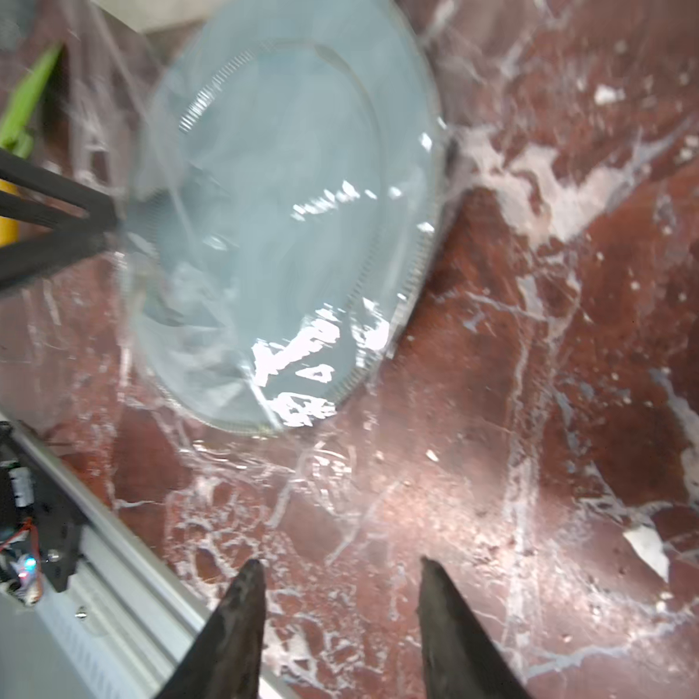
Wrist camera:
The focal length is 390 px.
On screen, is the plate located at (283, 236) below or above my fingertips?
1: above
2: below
1: above
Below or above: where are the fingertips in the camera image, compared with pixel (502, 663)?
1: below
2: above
2: above
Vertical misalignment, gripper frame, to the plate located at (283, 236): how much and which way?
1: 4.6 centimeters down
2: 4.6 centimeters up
2: 4.6 centimeters up
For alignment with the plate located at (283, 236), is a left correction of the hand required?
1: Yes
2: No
1: Yes
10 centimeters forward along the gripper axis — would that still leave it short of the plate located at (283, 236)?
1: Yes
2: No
1: Yes
